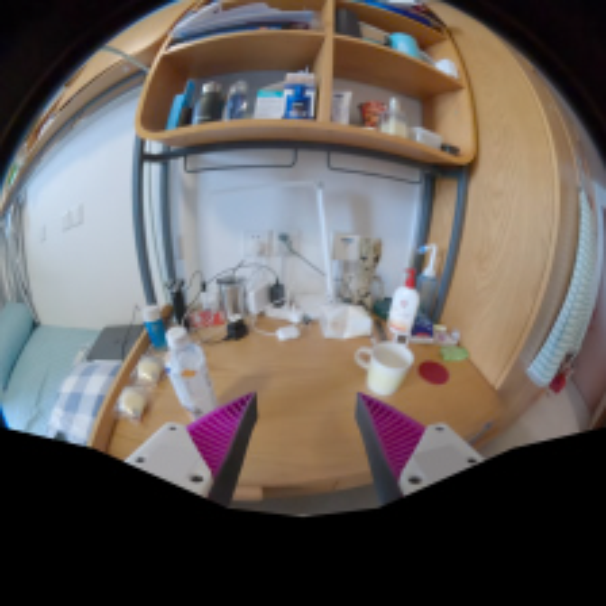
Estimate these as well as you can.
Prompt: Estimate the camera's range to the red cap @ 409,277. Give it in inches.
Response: 22.7 in

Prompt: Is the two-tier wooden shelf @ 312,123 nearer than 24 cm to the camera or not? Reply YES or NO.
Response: NO

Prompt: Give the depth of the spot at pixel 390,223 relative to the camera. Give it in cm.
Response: 73.1 cm

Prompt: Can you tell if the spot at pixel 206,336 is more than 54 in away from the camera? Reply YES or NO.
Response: NO

